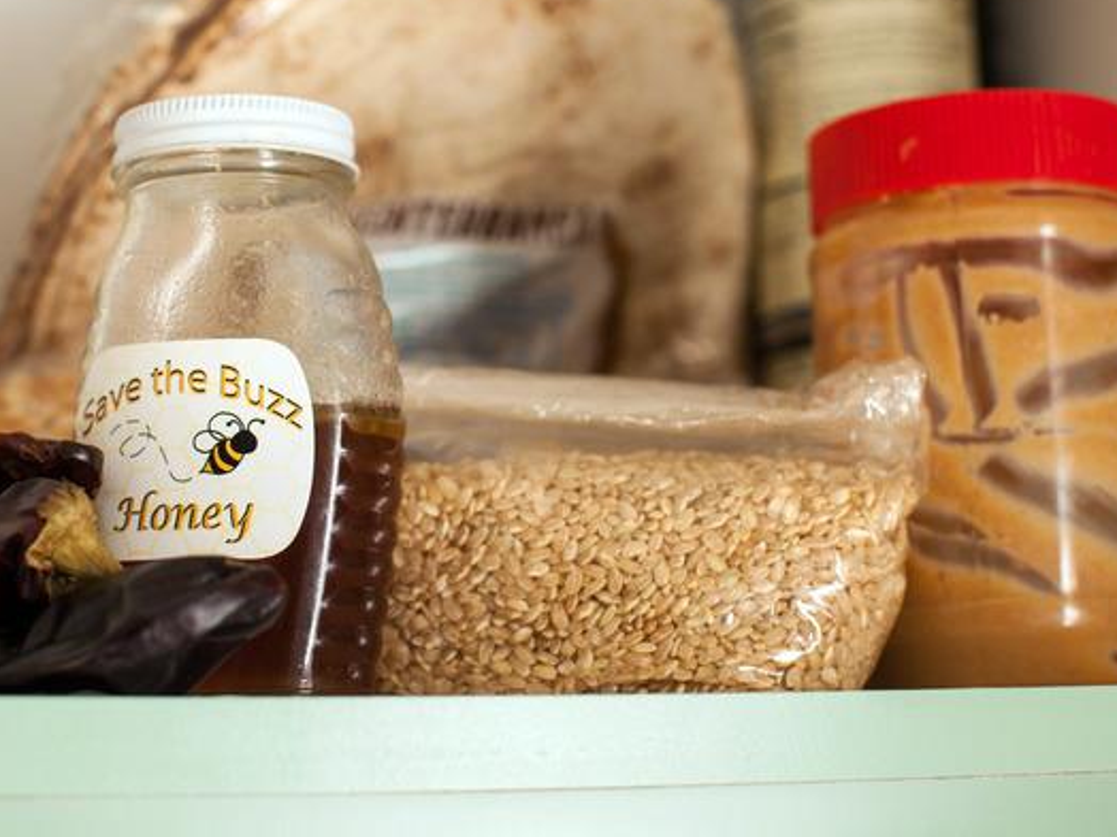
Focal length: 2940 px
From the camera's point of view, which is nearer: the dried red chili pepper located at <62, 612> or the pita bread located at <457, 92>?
dried red chili pepper
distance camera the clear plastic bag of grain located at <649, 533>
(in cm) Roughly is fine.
68
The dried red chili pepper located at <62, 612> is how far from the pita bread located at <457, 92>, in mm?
290
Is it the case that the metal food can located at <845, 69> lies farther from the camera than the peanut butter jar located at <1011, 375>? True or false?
true
